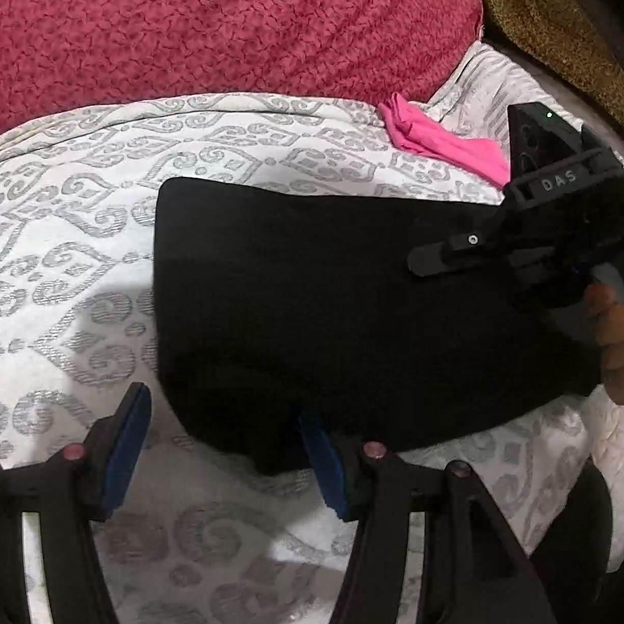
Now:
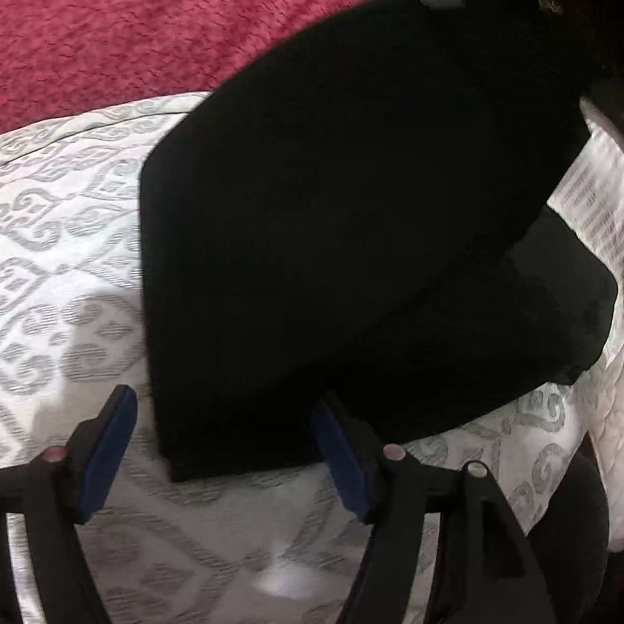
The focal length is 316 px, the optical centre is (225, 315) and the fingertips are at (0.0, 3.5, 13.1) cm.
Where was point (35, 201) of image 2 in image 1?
[87, 186]
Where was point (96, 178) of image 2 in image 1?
[154, 169]
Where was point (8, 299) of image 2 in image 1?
[69, 284]
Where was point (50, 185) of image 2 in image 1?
[103, 171]
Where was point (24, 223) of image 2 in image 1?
[77, 207]
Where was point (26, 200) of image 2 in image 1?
[77, 184]
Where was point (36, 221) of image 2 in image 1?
[92, 206]
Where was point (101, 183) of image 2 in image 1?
[159, 174]
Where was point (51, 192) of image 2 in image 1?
[105, 179]
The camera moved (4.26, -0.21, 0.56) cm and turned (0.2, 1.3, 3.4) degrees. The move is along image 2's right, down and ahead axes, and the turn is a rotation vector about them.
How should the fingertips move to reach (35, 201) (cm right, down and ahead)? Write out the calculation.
In image 1: (87, 186)
Lens distortion: too large to triangulate
Estimated depth: about 24.3 cm
Right of the camera: about -17.8 cm
Down from the camera: about -10.7 cm
Offset = (right, down, depth) - fingertips = (-17.8, -10.7, 24.3) - (0.0, 3.5, 13.1) = (-17.8, -14.2, 11.2) cm
Between the fingers? no
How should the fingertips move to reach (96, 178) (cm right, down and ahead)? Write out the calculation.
In image 1: (154, 169)
Lens distortion: too large to triangulate
Estimated depth: about 26.1 cm
Right of the camera: about -12.1 cm
Down from the camera: about -12.9 cm
Offset = (right, down, depth) - fingertips = (-12.1, -12.9, 26.1) - (0.0, 3.5, 13.1) = (-12.1, -16.4, 13.0) cm
Between the fingers? no
